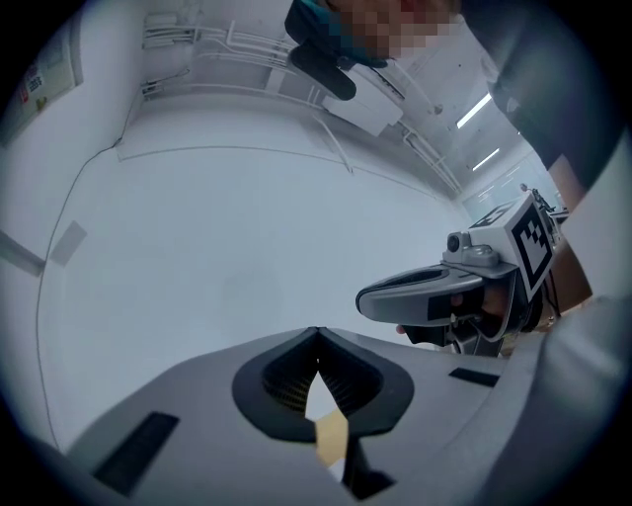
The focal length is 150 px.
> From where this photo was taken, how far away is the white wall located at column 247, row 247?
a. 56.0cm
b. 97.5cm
a. 56.0cm
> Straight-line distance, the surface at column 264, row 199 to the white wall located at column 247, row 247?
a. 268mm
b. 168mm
a. 268mm
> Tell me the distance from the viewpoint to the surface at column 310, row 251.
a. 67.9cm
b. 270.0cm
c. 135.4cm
a. 67.9cm
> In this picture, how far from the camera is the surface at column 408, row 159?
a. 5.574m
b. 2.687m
b. 2.687m
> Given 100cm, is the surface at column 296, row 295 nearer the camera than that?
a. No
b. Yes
b. Yes
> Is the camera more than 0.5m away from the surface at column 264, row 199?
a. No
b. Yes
b. Yes
